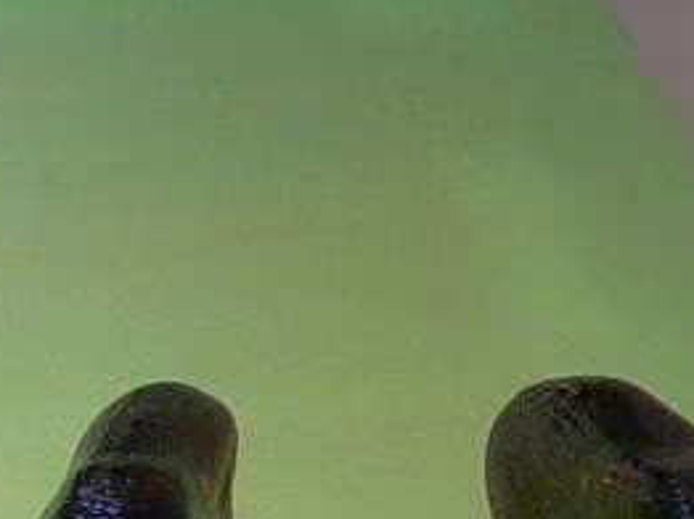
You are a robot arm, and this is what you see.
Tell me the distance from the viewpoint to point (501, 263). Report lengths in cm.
around 33.1 cm
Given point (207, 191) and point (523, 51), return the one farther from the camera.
point (523, 51)
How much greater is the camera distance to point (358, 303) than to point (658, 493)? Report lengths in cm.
around 22.8 cm
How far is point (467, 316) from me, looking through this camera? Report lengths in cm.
around 31.1 cm
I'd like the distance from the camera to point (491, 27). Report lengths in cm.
around 42.9 cm
